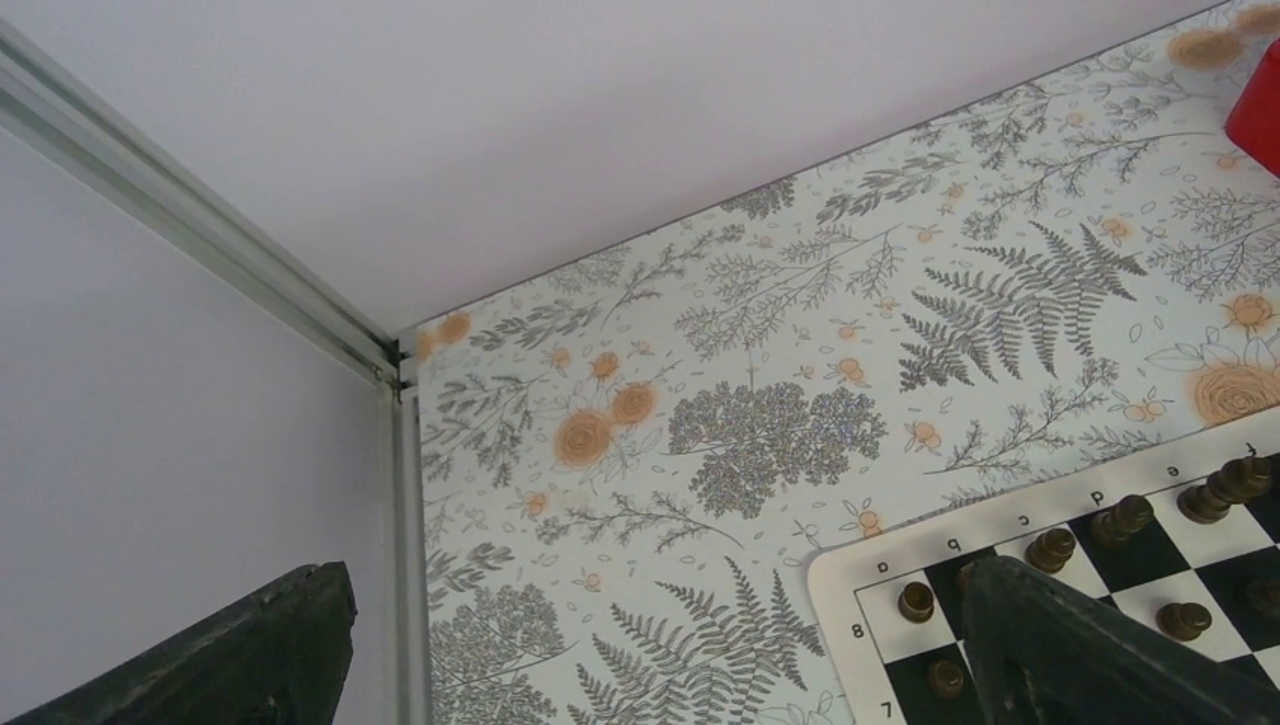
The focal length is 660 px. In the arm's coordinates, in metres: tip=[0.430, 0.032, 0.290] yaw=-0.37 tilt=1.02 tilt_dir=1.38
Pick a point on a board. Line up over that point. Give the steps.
Board: at (1188, 562)
Going straight down, the gripper lands at: (816, 715)
Error right in the picture ≈ 0.179 m
Error up in the picture ≈ 0.060 m
Picture right, in the arm's axes = (cos(yaw), sin(yaw)) = (cos(-0.37), sin(-0.37)) = (0.932, -0.362)
Picture up, in the arm's axes = (-sin(yaw), cos(yaw)) = (0.362, 0.932)
Move = error right × picture right + error up × picture up = 0.179 × (0.932, -0.362) + 0.060 × (0.362, 0.932) = (0.189, -0.009) m
New position = tip + move = (0.430, 0.032) + (0.189, -0.009) = (0.619, 0.023) m
Length of the move = √(0.189² + (-0.009)²) = 0.189 m
Lined up to begin with (within 0.02 m)? 0.189 ≥ 0.02, so no
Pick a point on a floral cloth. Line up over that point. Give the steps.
Floral cloth: at (966, 313)
Going straight down, the gripper lands at: (816, 715)
Error right in the picture ≈ 0.119 m
Error up in the picture ≈ 0.215 m
Picture right, in the arm's axes = (cos(yaw), sin(yaw)) = (cos(-0.37), sin(-0.37)) = (0.932, -0.362)
Picture up, in the arm's axes = (-sin(yaw), cos(yaw)) = (0.362, 0.932)
Move = error right × picture right + error up × picture up = 0.119 × (0.932, -0.362) + 0.215 × (0.362, 0.932) = (0.189, 0.157) m
New position = tip + move = (0.430, 0.032) + (0.189, 0.157) = (0.619, 0.189) m
Length of the move = √(0.189² + 0.157²) = 0.246 m
Lined up to begin with (within 0.02 m)? 0.246 ≥ 0.02, so no
